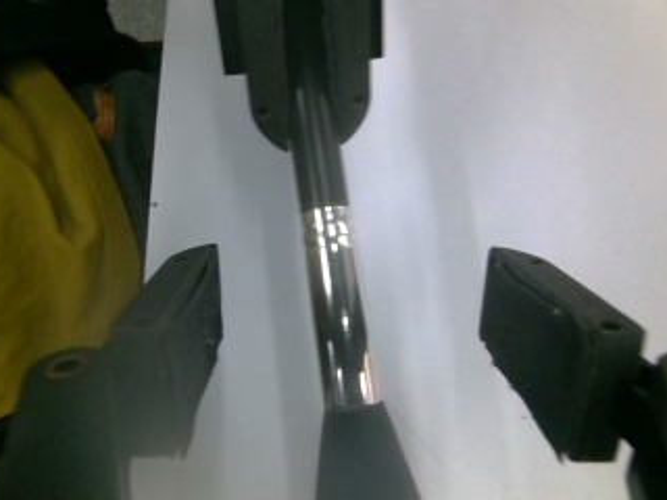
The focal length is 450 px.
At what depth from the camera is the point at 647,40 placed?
194mm

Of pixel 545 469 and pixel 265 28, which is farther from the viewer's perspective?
pixel 545 469

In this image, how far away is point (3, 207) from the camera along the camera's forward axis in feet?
0.792

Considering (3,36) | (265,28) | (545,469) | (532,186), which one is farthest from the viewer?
(3,36)

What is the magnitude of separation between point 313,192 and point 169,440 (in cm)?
5.8

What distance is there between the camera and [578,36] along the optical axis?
7.73 inches

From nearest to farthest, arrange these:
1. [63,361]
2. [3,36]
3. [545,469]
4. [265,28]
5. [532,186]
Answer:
1. [63,361]
2. [265,28]
3. [545,469]
4. [532,186]
5. [3,36]

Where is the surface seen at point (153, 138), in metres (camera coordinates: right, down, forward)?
(-0.129, -0.080, 0.318)

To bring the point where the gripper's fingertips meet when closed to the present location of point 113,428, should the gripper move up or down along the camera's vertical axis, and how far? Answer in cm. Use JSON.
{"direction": "down", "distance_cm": 1.6}

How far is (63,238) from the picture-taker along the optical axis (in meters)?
0.246

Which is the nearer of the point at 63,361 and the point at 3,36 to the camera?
the point at 63,361

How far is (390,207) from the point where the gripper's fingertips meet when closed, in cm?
7.9

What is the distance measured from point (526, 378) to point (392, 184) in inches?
4.57

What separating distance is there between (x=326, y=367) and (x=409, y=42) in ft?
0.520

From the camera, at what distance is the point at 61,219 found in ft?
0.845

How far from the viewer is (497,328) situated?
93 millimetres

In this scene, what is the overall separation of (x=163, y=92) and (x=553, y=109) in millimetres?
170

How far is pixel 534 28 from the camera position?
0.198 m

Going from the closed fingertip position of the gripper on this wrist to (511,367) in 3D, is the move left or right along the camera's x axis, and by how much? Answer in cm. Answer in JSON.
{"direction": "right", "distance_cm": 3.1}

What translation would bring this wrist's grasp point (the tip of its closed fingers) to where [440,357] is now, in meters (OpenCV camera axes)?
(0.037, 0.034, 0.060)

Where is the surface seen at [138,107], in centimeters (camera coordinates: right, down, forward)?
(-14.4, -10.5, 32.6)

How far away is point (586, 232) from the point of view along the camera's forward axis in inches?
7.06

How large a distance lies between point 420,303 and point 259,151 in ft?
0.304

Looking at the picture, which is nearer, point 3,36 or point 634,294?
point 634,294

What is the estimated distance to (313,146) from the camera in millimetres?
103

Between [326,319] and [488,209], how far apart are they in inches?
4.31

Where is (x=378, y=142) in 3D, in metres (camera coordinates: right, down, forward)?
(0.019, -0.045, 0.192)
